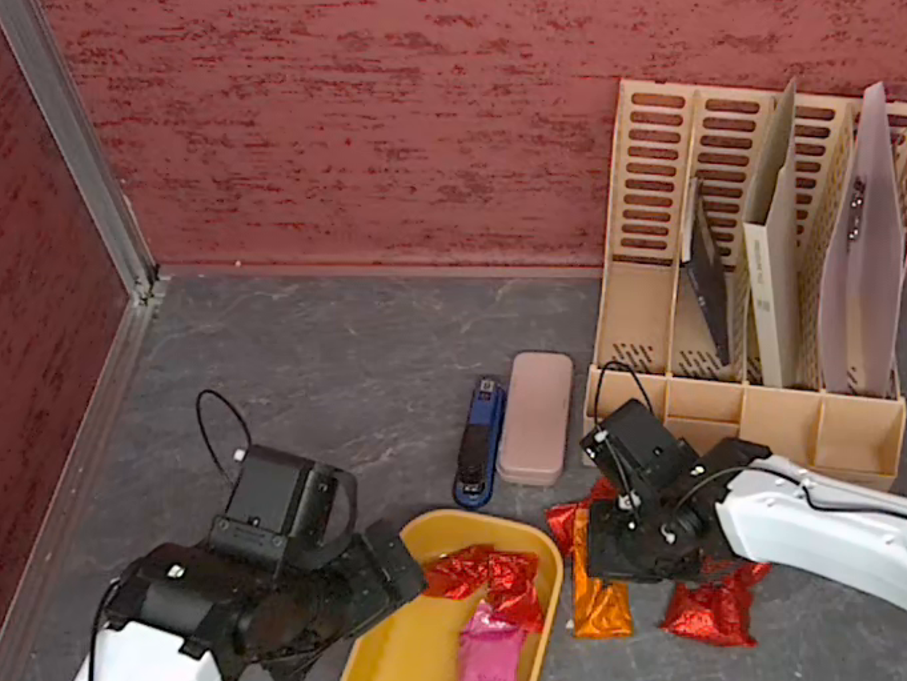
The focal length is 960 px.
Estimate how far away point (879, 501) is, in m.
0.594
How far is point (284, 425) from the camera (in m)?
1.084
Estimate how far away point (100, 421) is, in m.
1.127
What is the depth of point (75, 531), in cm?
102.4
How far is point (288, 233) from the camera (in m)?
1.228
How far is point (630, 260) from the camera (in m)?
1.252
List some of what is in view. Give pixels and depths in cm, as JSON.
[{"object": "black folder in organizer", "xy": [705, 275], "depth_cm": 104.4}, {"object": "beige folder in organizer", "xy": [773, 287], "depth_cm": 91.8}, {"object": "lilac clipboard in organizer", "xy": [859, 317], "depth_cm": 118.9}, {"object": "blue black stapler", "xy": [472, 485], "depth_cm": 102.0}]
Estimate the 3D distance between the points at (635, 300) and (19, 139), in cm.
70.7
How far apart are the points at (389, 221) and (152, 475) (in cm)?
41.1
